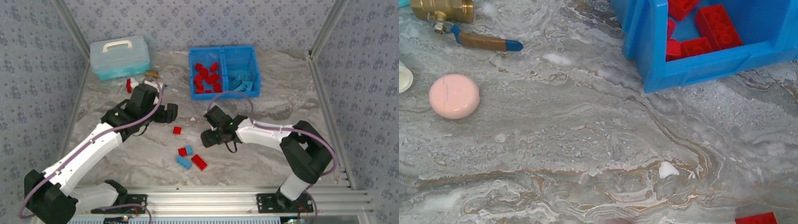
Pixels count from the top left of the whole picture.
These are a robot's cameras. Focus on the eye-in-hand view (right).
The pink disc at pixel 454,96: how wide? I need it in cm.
4.8 centimeters
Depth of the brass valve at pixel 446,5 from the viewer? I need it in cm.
31.1 centimeters
